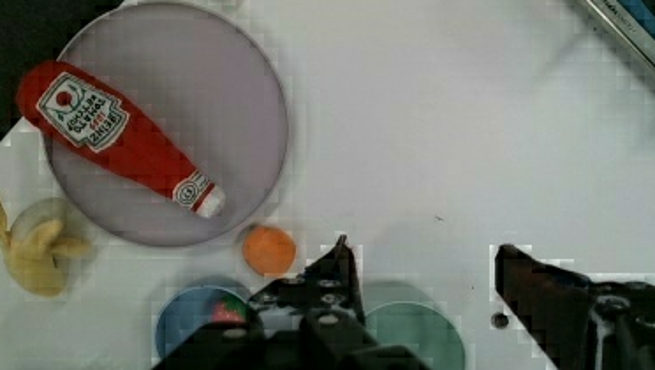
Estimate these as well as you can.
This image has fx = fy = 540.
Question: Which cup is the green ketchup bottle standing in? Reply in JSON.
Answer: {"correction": "The ketchup bottle is red, not green, and it is lying on a plate rather than standing in a cup."}

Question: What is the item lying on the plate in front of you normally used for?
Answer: It is normally used for holding and serving ketchup.

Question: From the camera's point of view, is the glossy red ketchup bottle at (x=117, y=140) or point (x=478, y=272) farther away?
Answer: point (x=478, y=272)

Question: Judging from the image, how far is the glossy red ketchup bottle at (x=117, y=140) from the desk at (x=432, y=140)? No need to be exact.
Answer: 12 inches

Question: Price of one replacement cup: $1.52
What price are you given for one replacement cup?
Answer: $1.52

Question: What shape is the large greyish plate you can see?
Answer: Round

